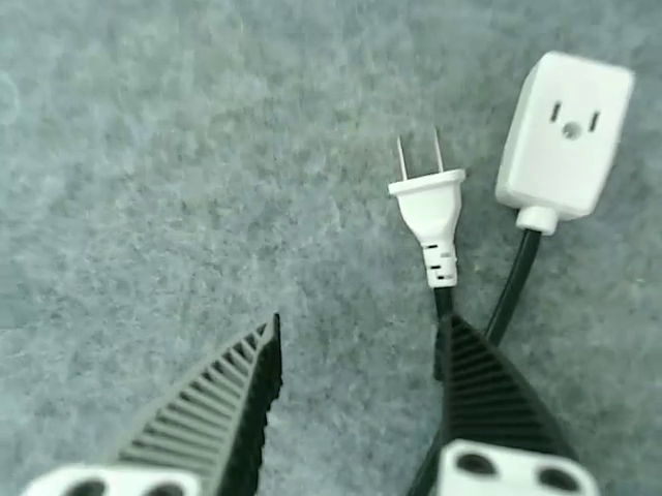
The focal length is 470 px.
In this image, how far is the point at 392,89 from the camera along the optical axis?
160mm

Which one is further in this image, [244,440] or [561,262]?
[561,262]

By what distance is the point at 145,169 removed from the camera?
157mm

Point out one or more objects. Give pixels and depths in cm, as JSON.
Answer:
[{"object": "three-hole socket", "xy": [564, 128], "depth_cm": 14.1}, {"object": "grey carpet", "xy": [156, 155], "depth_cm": 15.7}, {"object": "loose plug", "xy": [426, 202], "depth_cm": 14.3}]

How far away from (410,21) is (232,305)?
0.375ft

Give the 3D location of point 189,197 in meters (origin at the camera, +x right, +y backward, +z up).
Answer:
(-0.043, -0.155, 0.015)

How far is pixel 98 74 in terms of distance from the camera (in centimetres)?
16.3

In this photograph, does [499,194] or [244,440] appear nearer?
[244,440]

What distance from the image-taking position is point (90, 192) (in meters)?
0.156

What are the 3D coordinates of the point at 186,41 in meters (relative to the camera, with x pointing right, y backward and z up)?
(-0.047, -0.164, 0.070)

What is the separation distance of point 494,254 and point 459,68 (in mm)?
65

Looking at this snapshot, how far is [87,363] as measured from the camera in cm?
14.8

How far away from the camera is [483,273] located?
149 mm

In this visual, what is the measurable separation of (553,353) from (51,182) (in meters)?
0.170

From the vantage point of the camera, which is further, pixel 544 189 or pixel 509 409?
pixel 544 189

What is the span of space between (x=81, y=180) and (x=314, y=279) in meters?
0.084

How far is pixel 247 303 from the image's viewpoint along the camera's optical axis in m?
0.149

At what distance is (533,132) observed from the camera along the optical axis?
0.138 m
